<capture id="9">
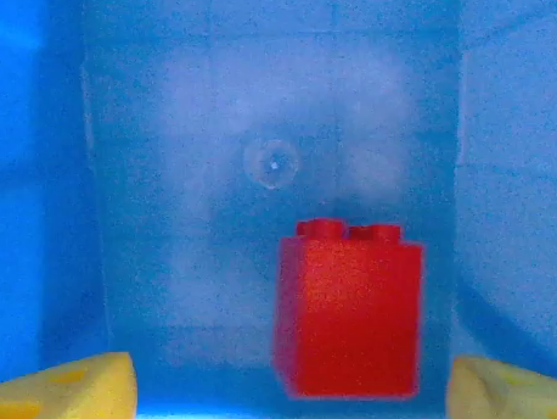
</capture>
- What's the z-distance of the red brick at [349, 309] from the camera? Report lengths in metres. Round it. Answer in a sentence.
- The distance from the camera to the red brick at [349, 309] is 0.13 metres.
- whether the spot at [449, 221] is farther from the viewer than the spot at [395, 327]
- Yes.
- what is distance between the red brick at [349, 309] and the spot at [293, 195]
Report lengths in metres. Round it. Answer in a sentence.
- Measured point to point, the red brick at [349, 309] and the spot at [293, 195] are 0.05 metres apart.
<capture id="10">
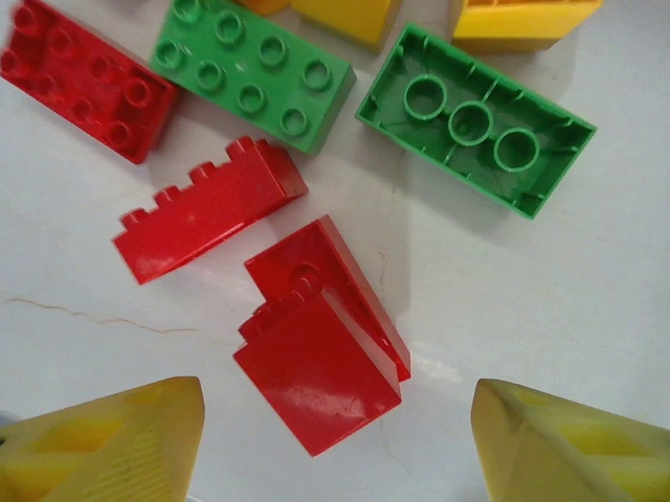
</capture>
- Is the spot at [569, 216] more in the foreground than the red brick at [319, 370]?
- No.
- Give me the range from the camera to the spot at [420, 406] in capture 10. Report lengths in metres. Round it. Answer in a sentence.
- The spot at [420, 406] in capture 10 is at a depth of 0.17 metres.
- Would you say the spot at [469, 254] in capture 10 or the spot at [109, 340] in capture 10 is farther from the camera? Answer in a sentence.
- Comparing the spot at [469, 254] in capture 10 with the spot at [109, 340] in capture 10, the object at greater depth is the spot at [109, 340] in capture 10.
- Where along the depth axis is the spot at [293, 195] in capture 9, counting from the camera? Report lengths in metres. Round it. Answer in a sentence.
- The spot at [293, 195] in capture 9 lies at roughly 0.17 metres from the camera.
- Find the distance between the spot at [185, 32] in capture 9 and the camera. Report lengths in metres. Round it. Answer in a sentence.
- The depth of the spot at [185, 32] in capture 9 is 0.16 metres.
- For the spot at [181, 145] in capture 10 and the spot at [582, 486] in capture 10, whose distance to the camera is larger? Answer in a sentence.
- When the spot at [181, 145] in capture 10 and the spot at [582, 486] in capture 10 are compared by camera distance, the farther is the spot at [181, 145] in capture 10.
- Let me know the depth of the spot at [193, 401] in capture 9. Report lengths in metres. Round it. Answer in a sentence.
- The spot at [193, 401] in capture 9 sits 0.18 metres from the camera.
